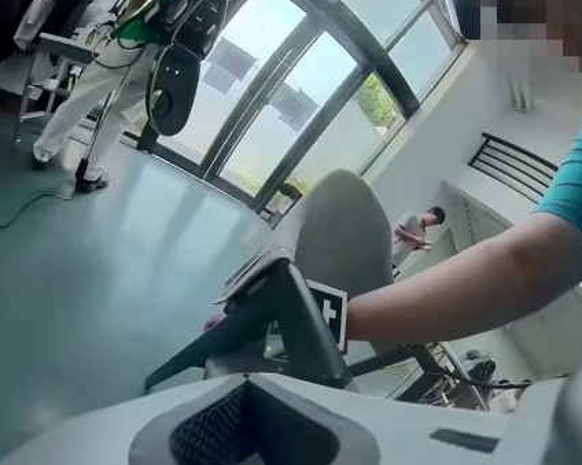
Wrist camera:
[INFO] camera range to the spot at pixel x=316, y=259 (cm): 45.8
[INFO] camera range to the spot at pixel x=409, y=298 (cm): 23.1
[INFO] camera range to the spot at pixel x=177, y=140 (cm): 207.1
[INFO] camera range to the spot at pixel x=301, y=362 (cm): 12.5
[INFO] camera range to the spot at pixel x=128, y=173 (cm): 135.7
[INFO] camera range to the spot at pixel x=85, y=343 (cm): 36.8
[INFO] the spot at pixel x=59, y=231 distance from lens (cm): 55.7
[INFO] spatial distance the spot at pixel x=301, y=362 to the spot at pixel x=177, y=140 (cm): 258.4
